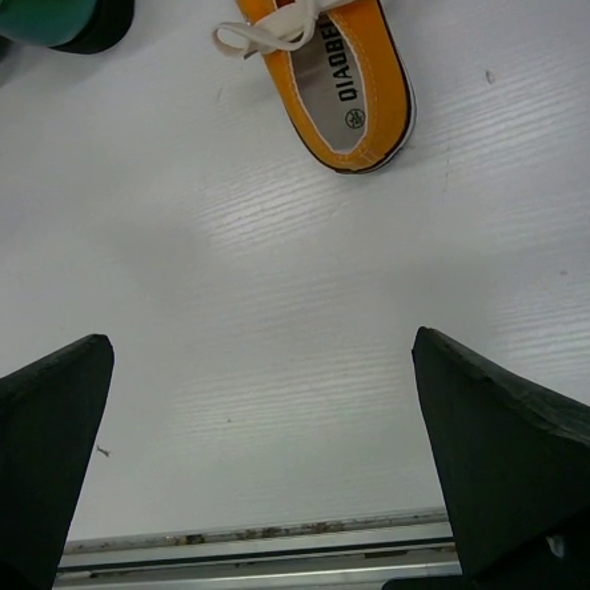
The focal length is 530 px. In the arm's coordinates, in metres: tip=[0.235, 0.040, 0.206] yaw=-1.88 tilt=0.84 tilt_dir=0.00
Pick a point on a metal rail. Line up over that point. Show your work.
Metal rail: pixel (252, 537)
Spot straight below the gripper: (370, 281)
Error right in the image ≈ -0.085 m
Error up in the image ≈ -0.187 m
Image right, in the arm's axes = (cos(yaw), sin(yaw)) = (cos(-1.88), sin(-1.88)) = (-0.304, -0.953)
Image up, in the arm's axes = (-sin(yaw), cos(yaw)) = (0.953, -0.304)
Move = error right * image right + error up * image up = -0.085 * (-0.304, -0.953) + (-0.187) * (0.953, -0.304) = (-0.152, 0.138) m
Target = tip + move = (0.235, 0.040) + (-0.152, 0.138) = (0.083, 0.178) m
Length of the move = sqrt((-0.152)^2 + 0.138^2) = 0.205 m
Lined up before moving (within 0.02 m)? 0.205 >= 0.02, so no
